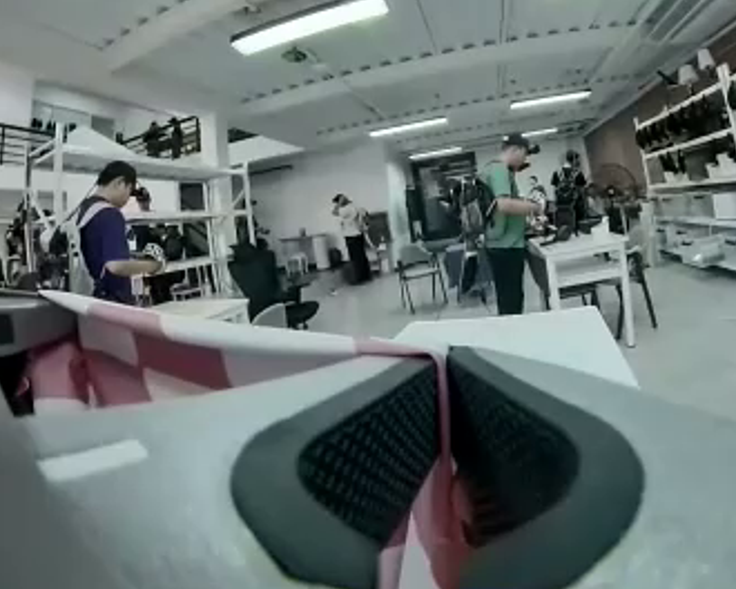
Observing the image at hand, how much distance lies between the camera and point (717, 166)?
183.7cm

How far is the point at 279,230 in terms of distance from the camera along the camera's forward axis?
5.499 metres

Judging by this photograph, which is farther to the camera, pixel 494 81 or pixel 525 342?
pixel 494 81

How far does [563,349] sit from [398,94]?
4074 mm

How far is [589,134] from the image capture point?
4114 millimetres

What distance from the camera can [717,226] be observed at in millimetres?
2177

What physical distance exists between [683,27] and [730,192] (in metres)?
1.731

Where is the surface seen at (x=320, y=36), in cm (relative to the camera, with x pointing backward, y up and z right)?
(-243.0, 219.5, -54.8)

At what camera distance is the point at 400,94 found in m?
3.847

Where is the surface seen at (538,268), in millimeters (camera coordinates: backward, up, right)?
(-2277, 135, 1233)

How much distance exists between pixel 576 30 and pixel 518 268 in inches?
105.86

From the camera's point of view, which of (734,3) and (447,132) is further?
(447,132)

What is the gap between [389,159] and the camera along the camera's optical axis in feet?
14.997

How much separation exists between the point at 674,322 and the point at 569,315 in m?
1.905

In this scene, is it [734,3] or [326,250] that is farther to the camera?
[326,250]

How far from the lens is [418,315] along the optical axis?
388.3 cm

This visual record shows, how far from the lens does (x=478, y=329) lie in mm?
1130
